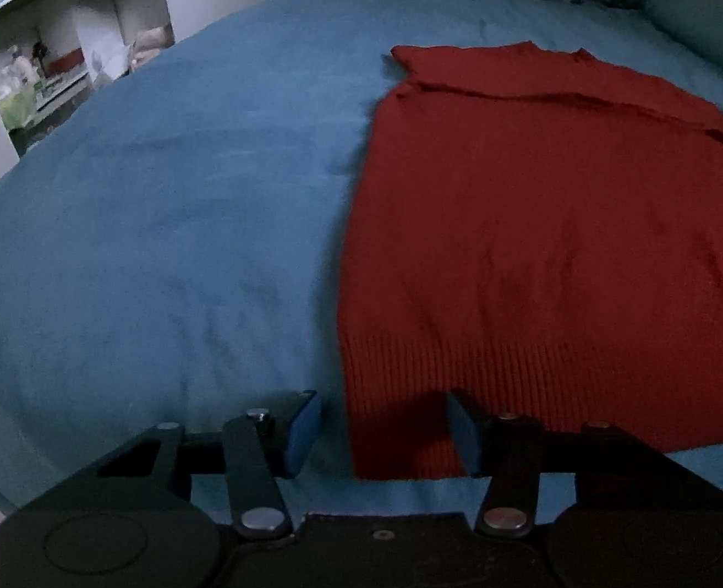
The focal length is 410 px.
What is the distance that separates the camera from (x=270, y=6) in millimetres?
857

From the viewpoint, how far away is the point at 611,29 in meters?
0.709

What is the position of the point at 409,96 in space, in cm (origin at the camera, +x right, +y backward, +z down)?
(4.4, -36.6, -19.4)

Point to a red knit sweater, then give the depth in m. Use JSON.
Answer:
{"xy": [564, 234], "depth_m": 0.211}

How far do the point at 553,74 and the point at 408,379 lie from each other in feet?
1.520

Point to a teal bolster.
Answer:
(719, 34)

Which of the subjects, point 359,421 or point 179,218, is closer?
point 359,421

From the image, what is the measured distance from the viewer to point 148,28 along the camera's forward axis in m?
0.875

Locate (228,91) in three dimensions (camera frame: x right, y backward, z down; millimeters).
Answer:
(-166, -439, -248)

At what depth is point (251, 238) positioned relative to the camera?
248mm

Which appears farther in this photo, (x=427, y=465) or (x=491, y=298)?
(x=491, y=298)

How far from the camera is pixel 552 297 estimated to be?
179mm

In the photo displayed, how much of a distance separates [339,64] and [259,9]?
599mm

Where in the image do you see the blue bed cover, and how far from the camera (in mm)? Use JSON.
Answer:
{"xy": [157, 210], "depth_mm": 279}

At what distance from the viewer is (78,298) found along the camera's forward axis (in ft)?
0.728

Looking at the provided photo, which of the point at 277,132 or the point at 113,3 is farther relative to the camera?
the point at 113,3

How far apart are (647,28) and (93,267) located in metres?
1.376

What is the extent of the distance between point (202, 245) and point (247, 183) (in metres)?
0.072

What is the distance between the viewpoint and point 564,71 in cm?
42.8

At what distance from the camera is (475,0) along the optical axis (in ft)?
2.843
